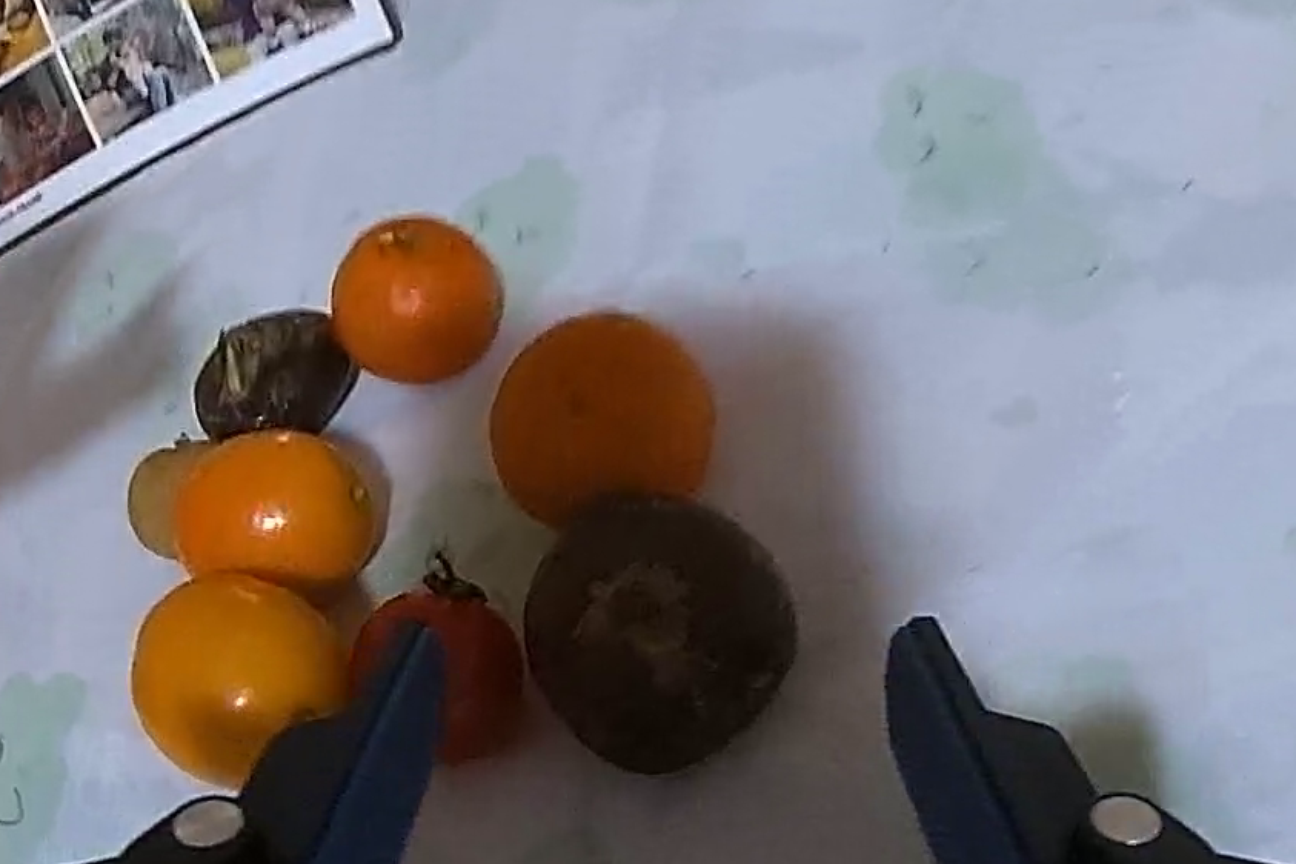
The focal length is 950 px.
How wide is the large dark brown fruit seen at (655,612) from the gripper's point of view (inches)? My estimate is 1.6 inches.
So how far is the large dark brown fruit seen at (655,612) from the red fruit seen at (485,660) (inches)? Best guess: 1.2 inches.
